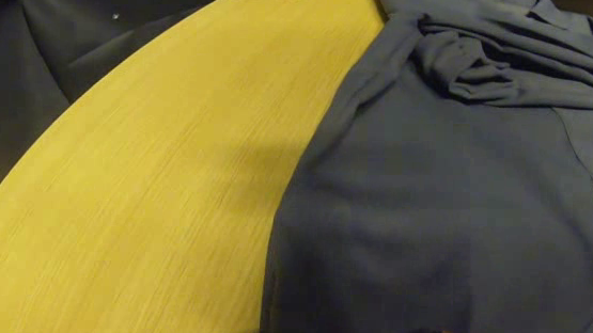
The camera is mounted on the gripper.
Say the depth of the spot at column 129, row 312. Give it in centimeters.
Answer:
16.3
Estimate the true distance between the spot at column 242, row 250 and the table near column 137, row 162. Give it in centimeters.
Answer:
12.7
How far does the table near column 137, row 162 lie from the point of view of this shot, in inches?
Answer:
9.7
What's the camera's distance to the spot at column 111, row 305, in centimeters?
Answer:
16.7
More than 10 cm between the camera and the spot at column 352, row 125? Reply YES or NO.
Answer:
YES
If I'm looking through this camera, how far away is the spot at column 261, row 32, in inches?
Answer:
15.1
